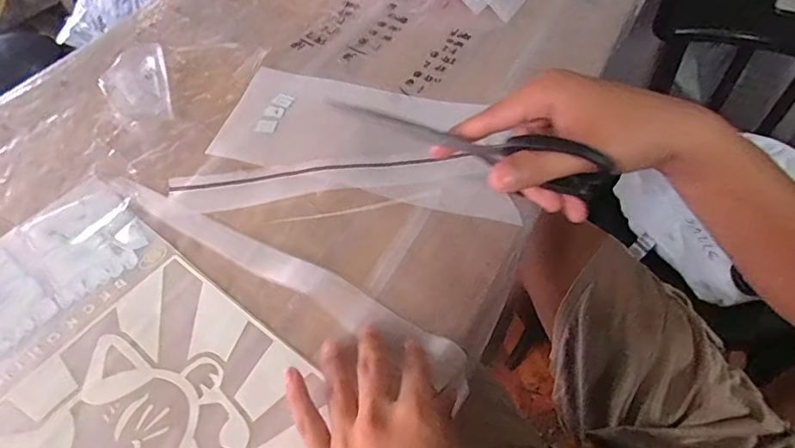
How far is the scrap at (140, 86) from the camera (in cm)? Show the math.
Edge pixels: (97, 81), (168, 81)
True size ≈ 7.6 cm
Size in pixels = 168 - 97 = 71 px
Focal length ≈ 480 px
Depth = focal length × true size / size in pixels = 480 × 7.6 / 71 = 51.4 cm
